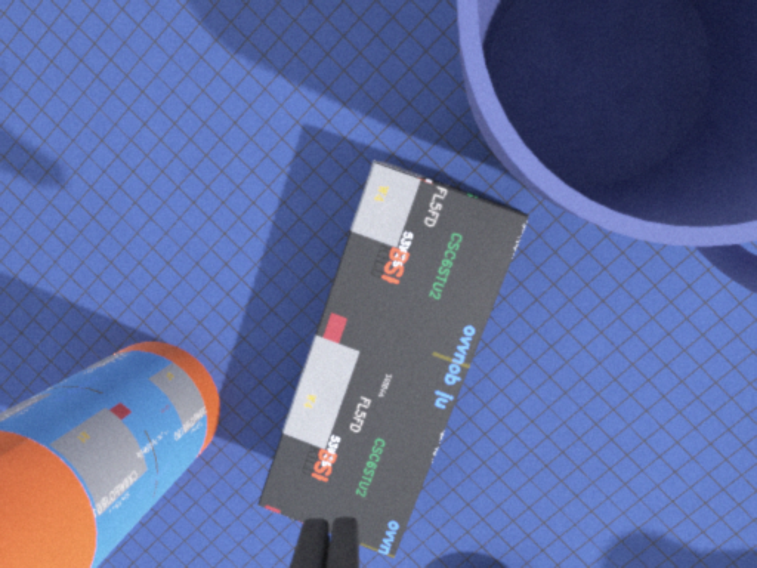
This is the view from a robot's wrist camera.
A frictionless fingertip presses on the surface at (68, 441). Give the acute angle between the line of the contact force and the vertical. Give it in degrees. 90
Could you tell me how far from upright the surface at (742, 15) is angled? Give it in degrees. 5
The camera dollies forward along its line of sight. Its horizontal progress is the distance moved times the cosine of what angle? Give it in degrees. 78
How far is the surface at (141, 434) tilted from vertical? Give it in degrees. 0
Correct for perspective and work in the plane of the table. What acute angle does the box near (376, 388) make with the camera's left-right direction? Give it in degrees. 71
